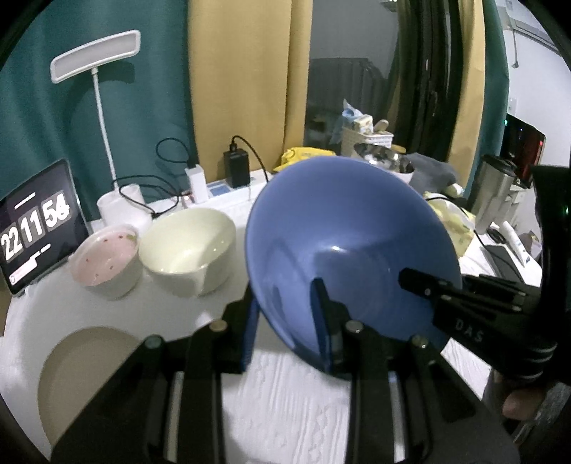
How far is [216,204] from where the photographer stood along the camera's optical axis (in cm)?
38.2

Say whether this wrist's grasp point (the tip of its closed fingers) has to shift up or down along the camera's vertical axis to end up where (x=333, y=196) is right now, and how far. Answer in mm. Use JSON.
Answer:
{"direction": "up", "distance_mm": 66}

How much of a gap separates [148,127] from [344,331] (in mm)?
430

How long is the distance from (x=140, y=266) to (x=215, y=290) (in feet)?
0.356

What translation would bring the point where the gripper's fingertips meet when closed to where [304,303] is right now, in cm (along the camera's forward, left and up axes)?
(3.6, -1.7, -2.3)

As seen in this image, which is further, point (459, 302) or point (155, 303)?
point (155, 303)

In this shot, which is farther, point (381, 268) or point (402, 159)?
point (402, 159)

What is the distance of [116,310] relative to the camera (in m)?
0.208

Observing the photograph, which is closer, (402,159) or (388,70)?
(402,159)

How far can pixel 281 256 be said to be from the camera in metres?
0.167

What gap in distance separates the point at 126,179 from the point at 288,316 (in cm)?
38.3

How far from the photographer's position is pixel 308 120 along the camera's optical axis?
2.389ft

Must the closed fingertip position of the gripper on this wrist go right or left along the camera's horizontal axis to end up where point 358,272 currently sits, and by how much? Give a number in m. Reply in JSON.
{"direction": "right", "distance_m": 0.070}

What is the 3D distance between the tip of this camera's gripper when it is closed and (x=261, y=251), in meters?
0.026

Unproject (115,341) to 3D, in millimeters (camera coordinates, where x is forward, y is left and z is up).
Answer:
(150, 169, -112)

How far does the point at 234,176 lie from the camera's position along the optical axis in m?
0.387

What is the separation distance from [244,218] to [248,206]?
0.115ft

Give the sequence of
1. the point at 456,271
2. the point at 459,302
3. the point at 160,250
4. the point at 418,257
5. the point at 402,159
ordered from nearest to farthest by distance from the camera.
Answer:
the point at 459,302 < the point at 456,271 < the point at 418,257 < the point at 160,250 < the point at 402,159

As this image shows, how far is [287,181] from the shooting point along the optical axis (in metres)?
0.162

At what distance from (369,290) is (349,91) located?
980 millimetres

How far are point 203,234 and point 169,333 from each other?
13.9 centimetres

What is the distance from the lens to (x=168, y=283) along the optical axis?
202mm

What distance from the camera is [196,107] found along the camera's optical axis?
324 millimetres

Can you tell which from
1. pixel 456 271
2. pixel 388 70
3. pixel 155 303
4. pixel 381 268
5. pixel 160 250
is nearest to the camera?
pixel 456 271

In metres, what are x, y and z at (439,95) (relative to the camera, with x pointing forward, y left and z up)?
(0.677, -0.717, 0.628)

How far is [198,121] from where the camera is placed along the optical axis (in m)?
0.343

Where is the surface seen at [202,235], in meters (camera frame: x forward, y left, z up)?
(0.286, 0.112, -0.007)
